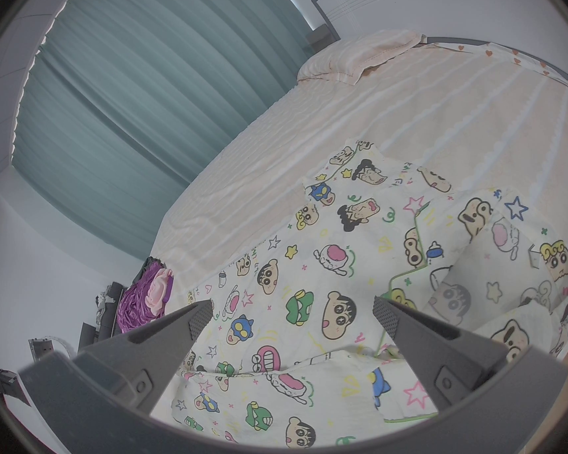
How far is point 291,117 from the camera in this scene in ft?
1.971

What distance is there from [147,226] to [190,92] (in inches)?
61.61

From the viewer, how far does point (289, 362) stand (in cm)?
18.2

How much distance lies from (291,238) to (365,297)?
149mm

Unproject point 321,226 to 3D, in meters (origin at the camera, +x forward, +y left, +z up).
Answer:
(0.258, -0.057, 0.000)

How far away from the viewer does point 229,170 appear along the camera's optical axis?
728 millimetres

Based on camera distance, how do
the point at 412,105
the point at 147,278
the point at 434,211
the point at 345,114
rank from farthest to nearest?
the point at 147,278 > the point at 345,114 > the point at 412,105 > the point at 434,211

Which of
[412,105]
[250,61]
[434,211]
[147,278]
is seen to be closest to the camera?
[434,211]

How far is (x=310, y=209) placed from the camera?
280 millimetres

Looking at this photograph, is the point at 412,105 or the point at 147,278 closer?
the point at 412,105

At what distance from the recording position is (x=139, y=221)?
1.656 meters

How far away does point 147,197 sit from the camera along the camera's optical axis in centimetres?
150.7

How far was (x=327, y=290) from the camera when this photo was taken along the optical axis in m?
0.204

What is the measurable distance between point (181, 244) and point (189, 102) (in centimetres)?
119.9

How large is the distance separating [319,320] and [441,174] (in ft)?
0.816

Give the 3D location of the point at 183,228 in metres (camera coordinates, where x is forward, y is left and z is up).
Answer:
(0.733, 0.467, -0.012)

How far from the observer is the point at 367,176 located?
0.243 meters

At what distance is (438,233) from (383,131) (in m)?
0.232

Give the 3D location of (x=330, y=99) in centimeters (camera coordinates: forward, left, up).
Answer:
(47.6, -15.5, 42.7)

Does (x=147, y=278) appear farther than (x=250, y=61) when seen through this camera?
No

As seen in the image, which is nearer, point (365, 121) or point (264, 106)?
point (365, 121)

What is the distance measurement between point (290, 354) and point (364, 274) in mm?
136

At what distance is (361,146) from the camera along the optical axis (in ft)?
0.910
